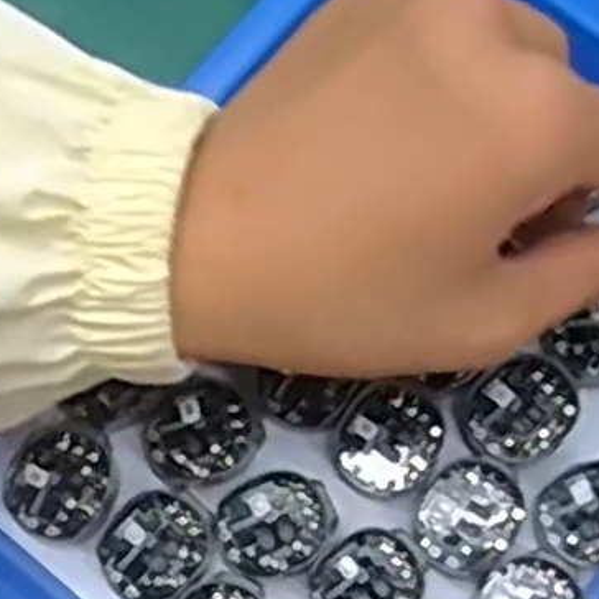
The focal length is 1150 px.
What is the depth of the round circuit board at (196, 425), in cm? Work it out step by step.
Edges: (142, 431), (264, 431)
True size ≈ 3.0 cm
Apparent size = 264 − 142 = 122 px
Depth = focal length × true size ÷ apparent size = 1150 × 3.0 ÷ 122 = 28.3 cm
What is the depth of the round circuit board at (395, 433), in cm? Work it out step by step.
Edges: (388, 382), (388, 498)
True size ≈ 2.9 cm
Apparent size = 498 − 382 = 116 px
Depth = focal length × true size ÷ apparent size = 1150 × 2.9 ÷ 116 = 28.8 cm
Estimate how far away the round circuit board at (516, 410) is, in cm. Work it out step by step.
Edges: (466, 446), (572, 380)
True size ≈ 3.1 cm
Apparent size = √((572 − 466)² + (446 − 380)²) = 125 px
Depth = focal length × true size ÷ apparent size = 1150 × 3.1 ÷ 125 = 28.5 cm
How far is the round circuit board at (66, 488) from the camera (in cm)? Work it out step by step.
Edges: (63, 421), (63, 541)
True size ≈ 2.9 cm
Apparent size = 541 − 421 = 120 px
Depth = focal length × true size ÷ apparent size = 1150 × 2.9 ÷ 120 = 27.8 cm
